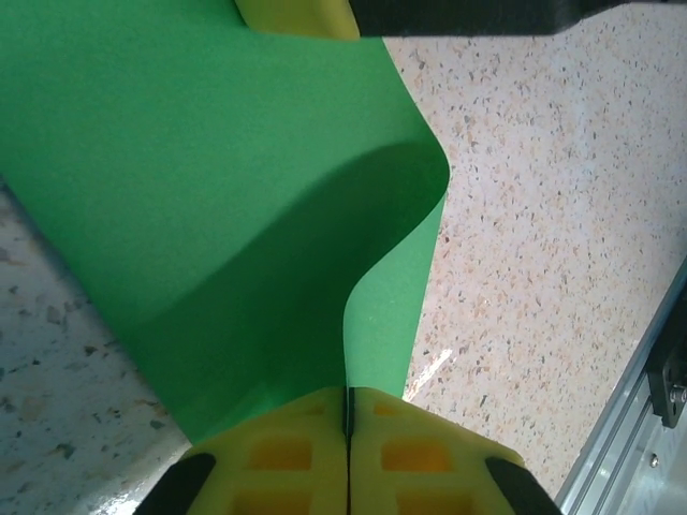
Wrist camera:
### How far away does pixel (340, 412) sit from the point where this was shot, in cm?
7.6 centimetres

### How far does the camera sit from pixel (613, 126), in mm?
230 millimetres

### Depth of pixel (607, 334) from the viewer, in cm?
24.6 centimetres

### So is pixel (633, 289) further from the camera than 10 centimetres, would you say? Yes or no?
yes

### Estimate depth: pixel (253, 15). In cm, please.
9.2 centimetres

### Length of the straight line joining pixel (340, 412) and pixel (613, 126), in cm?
23.7 centimetres

